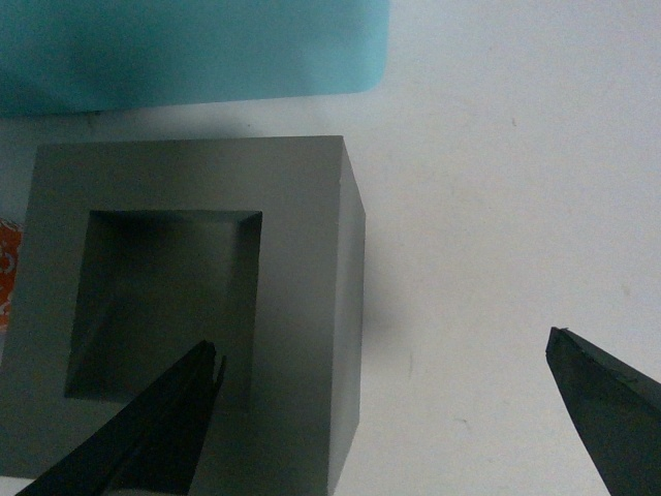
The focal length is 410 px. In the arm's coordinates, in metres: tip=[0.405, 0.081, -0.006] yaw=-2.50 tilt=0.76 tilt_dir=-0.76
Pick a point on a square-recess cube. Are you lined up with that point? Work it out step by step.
Square-recess cube: pixel (163, 245)
Going straight down, the gripper lands at: (377, 345)
Offset right in the picture ≈ -0.061 m
Offset up in the picture ≈ 0.028 m
Picture right, in the arm's axes = (cos(yaw), sin(yaw)) = (cos(-2.50), sin(-2.50)) = (-0.801, -0.598)
Picture up, in the arm's axes = (-sin(yaw), cos(yaw)) = (0.598, -0.801)
Move = offset right · picture right + offset up · picture up = -0.061 · (-0.801, -0.598) + 0.028 · (0.598, -0.801) = (0.066, 0.014) m
New position = tip + move = (0.405, 0.081) + (0.066, 0.014) = (0.471, 0.095) m
Distance to move = √(0.066² + 0.014²) = 0.067 m
Lined up (within 0.02 m)? 0.067 ≥ 0.02, so no
